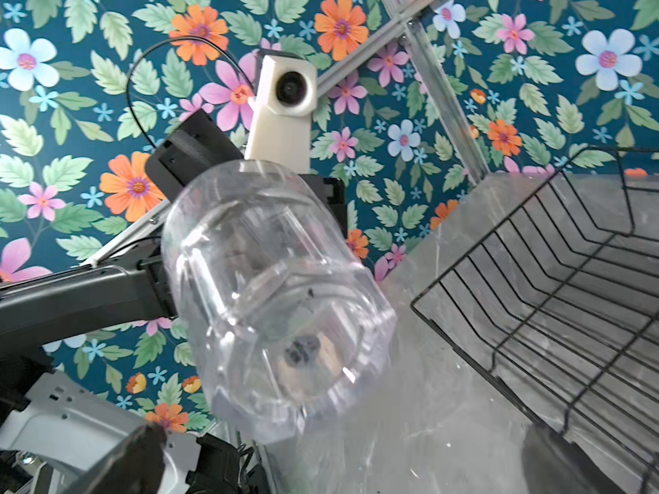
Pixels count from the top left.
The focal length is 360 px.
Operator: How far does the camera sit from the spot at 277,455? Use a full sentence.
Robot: Seen from the camera, the spot at 277,455 lies at a depth of 60.5 cm.
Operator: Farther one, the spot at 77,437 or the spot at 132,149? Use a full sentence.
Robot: Seen from the camera, of the spot at 77,437 and the spot at 132,149 the further one is the spot at 132,149.
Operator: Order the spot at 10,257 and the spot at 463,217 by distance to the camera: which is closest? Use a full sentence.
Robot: Depth-wise, of the spot at 10,257 and the spot at 463,217, the nearer is the spot at 10,257.
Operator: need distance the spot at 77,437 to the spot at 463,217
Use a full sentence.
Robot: The segment joining the spot at 77,437 and the spot at 463,217 has a length of 72.1 cm.
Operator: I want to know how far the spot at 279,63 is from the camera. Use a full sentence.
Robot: The camera is separated from the spot at 279,63 by 23.1 cm.
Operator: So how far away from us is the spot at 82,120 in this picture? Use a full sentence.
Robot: The camera's distance to the spot at 82,120 comes out to 63.3 cm.
